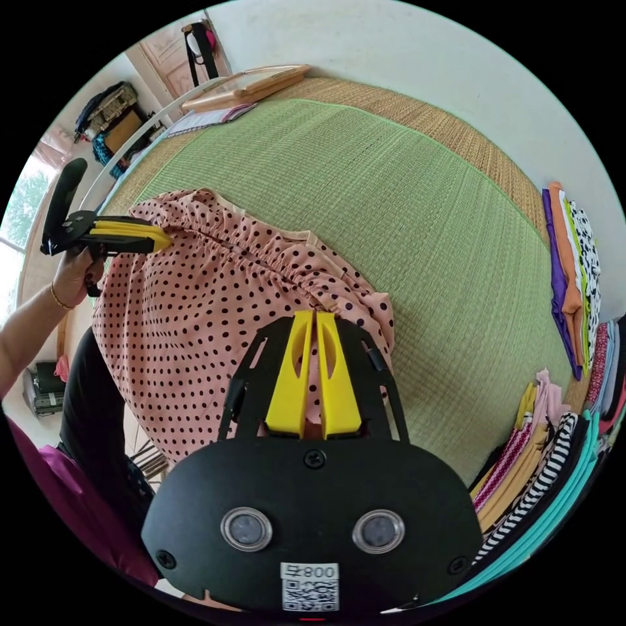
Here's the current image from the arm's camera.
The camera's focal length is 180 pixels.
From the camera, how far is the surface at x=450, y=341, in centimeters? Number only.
19
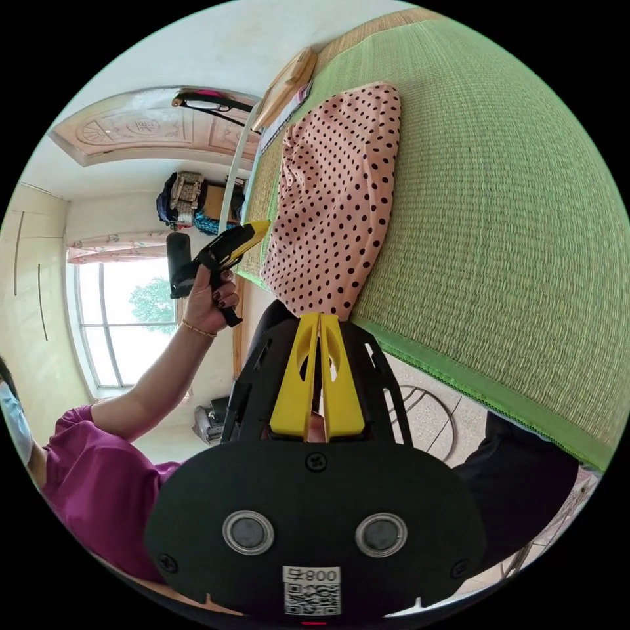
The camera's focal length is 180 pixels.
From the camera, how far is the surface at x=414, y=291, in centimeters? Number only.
16
